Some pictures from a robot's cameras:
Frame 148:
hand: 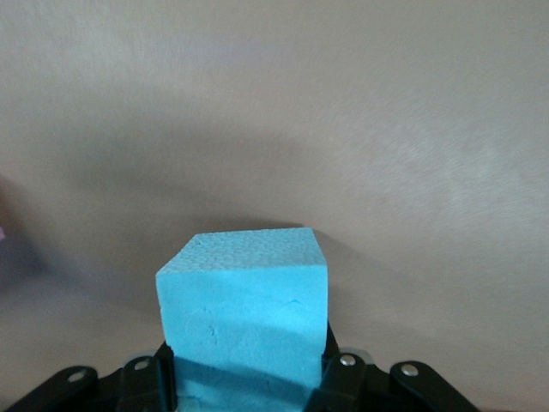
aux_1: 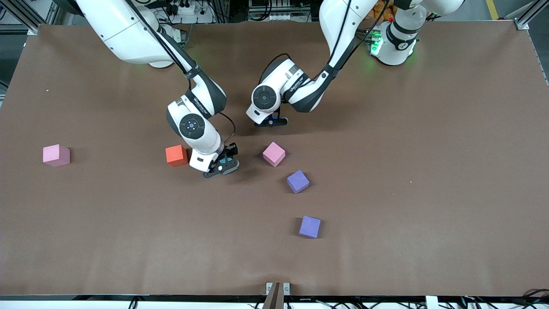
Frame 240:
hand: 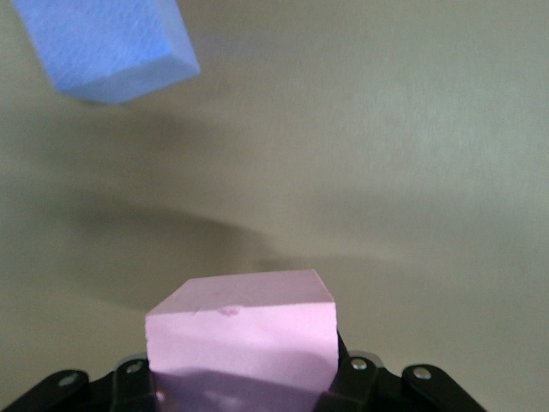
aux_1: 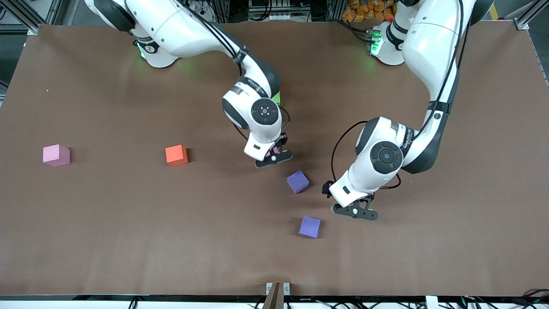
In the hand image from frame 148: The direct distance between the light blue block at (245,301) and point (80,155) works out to 127 millimeters.
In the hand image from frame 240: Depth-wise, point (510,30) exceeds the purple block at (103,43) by 53 millimeters.
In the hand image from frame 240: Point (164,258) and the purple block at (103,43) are 139 millimeters apart.
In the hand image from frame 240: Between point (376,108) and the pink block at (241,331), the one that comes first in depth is the pink block at (241,331).
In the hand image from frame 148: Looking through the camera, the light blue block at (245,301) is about 115 millimeters away.
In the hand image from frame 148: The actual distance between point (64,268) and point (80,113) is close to 87 millimeters.
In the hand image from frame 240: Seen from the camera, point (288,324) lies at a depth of 109 millimeters.
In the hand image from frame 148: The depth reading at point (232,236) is 159 millimeters.
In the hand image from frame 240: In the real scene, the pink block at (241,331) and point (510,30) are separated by 229 millimeters, point to point.
